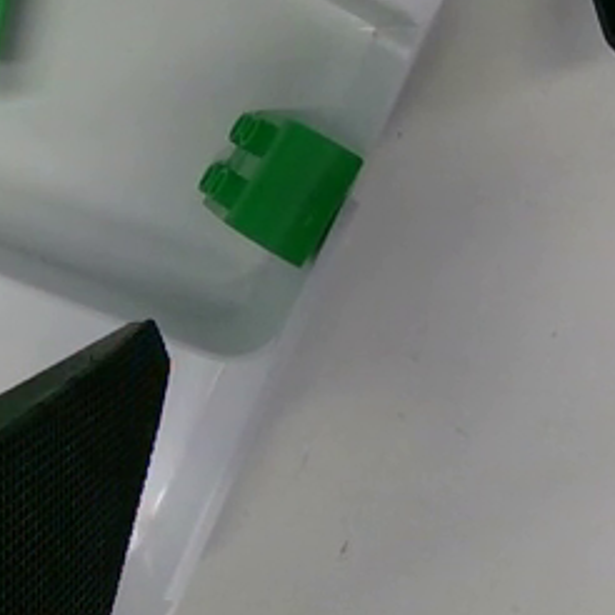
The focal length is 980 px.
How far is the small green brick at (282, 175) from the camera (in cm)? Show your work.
True span ≈ 3.2 cm
Edge pixels: (245, 238), (311, 129)
Span in the image = √((311 − 245)² + (238 − 129)²) = 127 px
Distance = focal length × true span / span in the image = 980 × 3.2 / 127 = 24.7 cm
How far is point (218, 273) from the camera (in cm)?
28.4
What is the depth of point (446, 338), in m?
0.32
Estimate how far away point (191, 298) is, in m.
0.28
